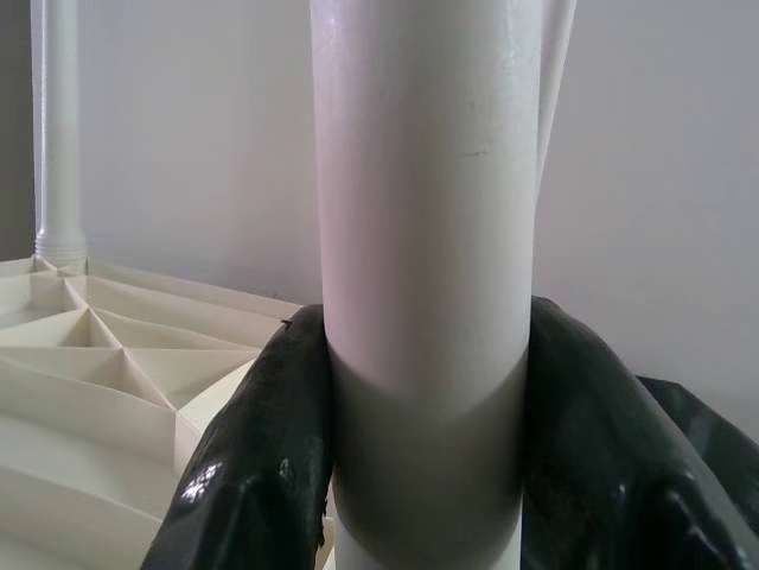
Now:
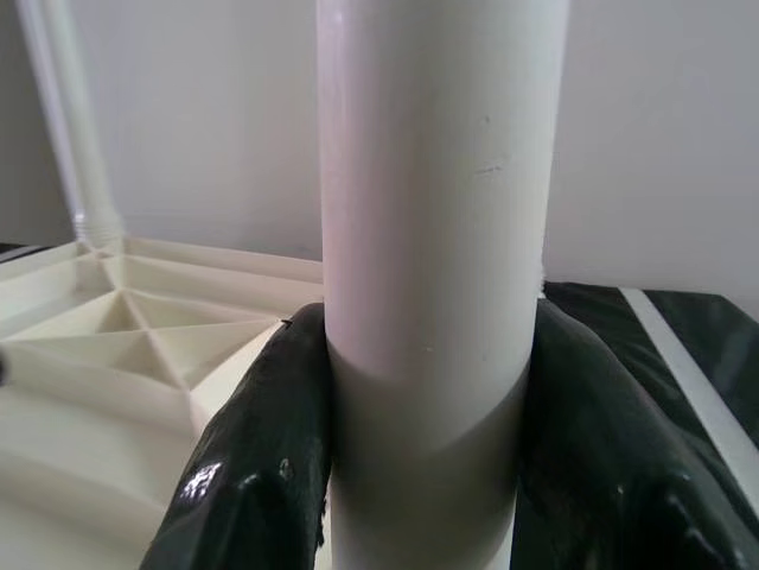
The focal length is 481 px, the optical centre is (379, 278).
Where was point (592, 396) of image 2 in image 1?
on the gripper
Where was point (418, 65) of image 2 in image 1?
moved
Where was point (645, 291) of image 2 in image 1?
hidden
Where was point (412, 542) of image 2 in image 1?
moved
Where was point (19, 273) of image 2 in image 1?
out of view
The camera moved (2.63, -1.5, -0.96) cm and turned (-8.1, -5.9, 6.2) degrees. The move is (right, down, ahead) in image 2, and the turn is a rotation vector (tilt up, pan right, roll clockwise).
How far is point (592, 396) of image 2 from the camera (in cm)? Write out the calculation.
Match in image 1: it moves with the camera, so can't triangulate
Depth ≈ 6.1 cm
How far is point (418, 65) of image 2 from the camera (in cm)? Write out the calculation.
Match in image 1: it moved, so can't triangulate
Depth ≈ 5.6 cm
